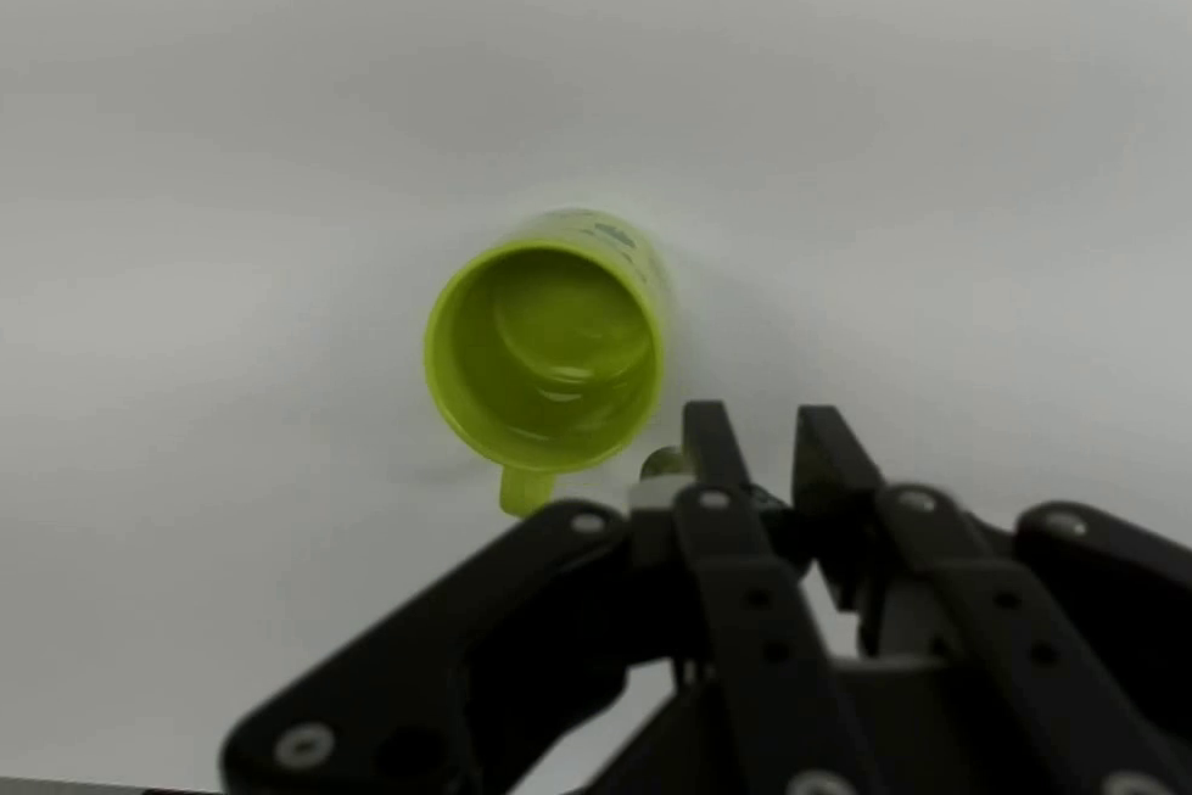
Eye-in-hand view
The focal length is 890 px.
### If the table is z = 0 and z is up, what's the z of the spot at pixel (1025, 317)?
Its height is 0.0 inches.

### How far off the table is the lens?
It's 15.1 inches up.

